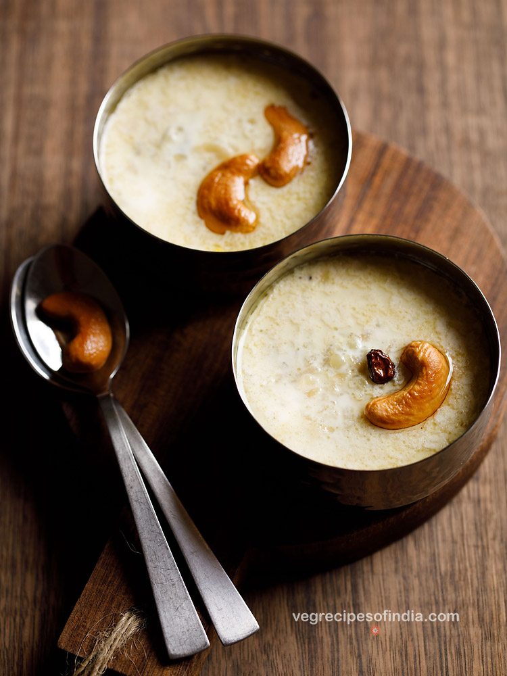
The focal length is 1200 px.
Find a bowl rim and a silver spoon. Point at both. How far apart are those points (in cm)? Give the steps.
Bowl rim: pixel (324, 255), depth ≈ 37.6 cm
Silver spoon: pixel (144, 513), depth ≈ 36.5 cm
Offset across the image ≈ 9.6 cm
Depth offset = 37.6 - 36.5 = 1.1 cm
Total distance = sqrt(offset across the image^2 + depth offset^2) = sqrt(9.6^2 + 1.1^2) = 9.7 cm
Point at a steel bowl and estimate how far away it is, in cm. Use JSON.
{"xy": [400, 476], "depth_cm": 33.5}
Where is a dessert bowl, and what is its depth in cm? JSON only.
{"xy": [335, 395], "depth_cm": 35.5}
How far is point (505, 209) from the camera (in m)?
0.444
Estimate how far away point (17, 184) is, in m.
0.455
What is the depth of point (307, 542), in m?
0.363
